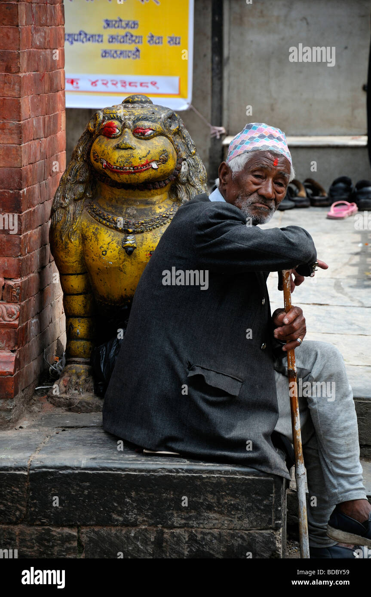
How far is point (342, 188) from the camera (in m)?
8.578
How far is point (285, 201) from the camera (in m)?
8.383
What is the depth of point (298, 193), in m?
8.602
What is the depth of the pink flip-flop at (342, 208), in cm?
816.4
